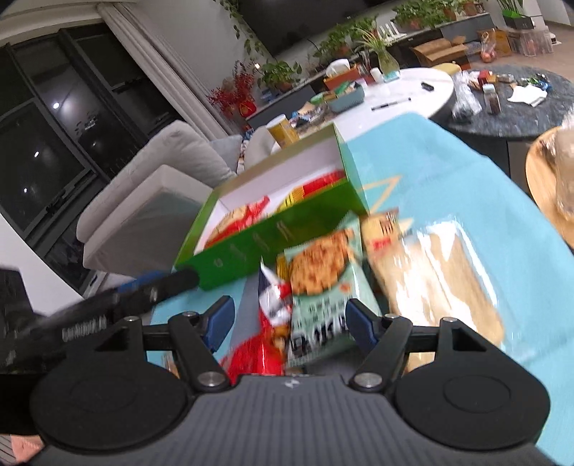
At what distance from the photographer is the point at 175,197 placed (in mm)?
552

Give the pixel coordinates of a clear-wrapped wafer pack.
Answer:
(441,280)

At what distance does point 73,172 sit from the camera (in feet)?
3.549

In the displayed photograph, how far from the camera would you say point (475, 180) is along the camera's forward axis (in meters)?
0.242

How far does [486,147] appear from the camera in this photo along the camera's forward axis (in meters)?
0.549

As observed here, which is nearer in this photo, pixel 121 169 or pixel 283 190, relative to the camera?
pixel 283 190

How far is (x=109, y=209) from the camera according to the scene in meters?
0.643

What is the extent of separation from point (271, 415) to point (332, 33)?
246.5 cm

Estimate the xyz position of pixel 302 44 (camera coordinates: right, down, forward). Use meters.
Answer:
(0.103, -1.717, 1.905)

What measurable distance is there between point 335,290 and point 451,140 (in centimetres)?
28.2

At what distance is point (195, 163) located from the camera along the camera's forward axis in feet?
2.065

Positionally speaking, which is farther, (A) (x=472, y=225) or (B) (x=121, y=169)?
(B) (x=121, y=169)

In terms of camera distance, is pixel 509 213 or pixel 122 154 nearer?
pixel 509 213

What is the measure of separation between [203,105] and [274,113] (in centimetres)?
66.1

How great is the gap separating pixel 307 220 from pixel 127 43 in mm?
2551

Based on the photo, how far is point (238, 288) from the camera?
35.6cm

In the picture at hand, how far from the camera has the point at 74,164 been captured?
1.087m

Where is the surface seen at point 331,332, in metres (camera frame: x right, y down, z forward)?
(0.029, 0.067, 0.181)
